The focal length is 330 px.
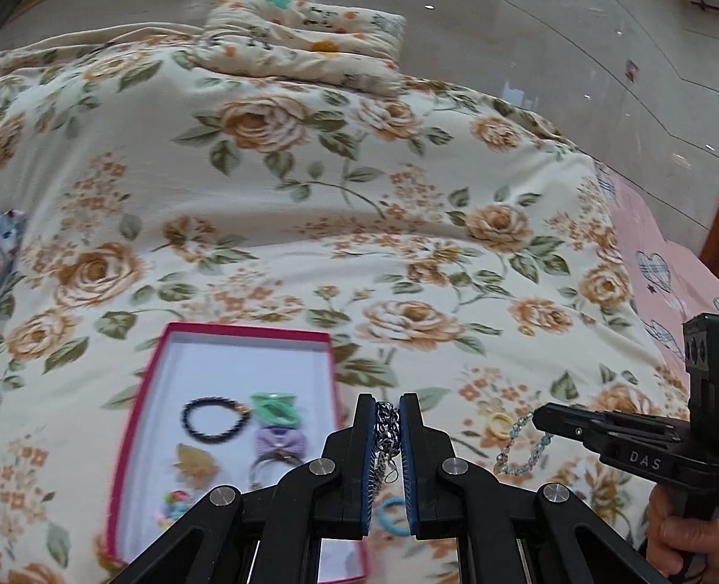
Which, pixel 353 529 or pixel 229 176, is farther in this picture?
pixel 229 176

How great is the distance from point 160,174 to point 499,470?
2.149ft

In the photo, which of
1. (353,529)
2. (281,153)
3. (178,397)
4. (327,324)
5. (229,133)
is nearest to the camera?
(353,529)

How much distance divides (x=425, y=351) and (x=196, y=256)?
41.3 centimetres

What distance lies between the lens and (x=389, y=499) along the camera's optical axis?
0.804ft

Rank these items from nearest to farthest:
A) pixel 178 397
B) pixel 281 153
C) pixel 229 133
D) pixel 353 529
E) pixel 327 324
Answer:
pixel 353 529 < pixel 178 397 < pixel 327 324 < pixel 229 133 < pixel 281 153

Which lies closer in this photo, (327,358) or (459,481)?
(459,481)

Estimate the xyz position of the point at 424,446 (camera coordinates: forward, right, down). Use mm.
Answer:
(82, 18, 43)

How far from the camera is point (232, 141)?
508mm

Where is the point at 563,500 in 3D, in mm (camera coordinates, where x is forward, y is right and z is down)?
(53, 46, 48)

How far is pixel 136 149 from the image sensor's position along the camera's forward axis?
0.430 meters

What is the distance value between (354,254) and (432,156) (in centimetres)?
28.8

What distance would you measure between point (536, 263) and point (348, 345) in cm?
55.3

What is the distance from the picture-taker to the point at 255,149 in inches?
20.94

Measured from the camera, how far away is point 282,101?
526mm

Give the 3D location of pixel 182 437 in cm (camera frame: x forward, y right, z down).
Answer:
(26.5, -17.9, 13.8)

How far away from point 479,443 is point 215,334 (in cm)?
33.7

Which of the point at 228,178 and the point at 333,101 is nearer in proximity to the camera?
the point at 228,178

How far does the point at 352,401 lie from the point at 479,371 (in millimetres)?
181

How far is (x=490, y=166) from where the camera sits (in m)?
0.715

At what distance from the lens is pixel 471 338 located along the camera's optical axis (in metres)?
0.461

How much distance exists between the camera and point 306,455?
0.924 feet

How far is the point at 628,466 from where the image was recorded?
10.9cm
